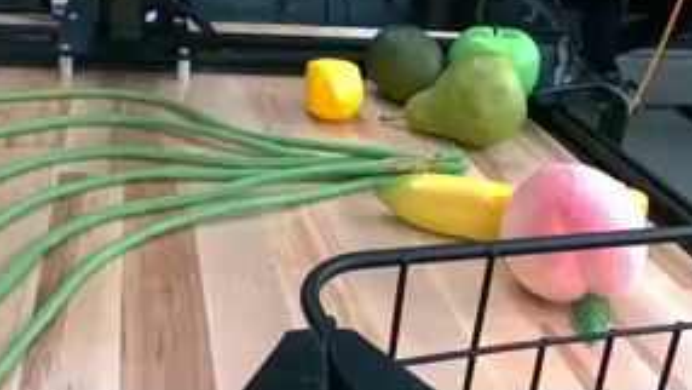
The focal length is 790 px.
Question: Tell me if the surface at <18, 136> is nearer to the camera than 900 millimetres.
Answer: Yes

Question: Could you estimate how far the surface at <652, 66> is from the camera? No need to be exact. Don't use digits.
Answer: Three thousand six hundred ten millimetres

Question: I'm trying to tell which is farther from the camera, the surface at <601, 132> or the surface at <3, 95>.
Answer: The surface at <601, 132>

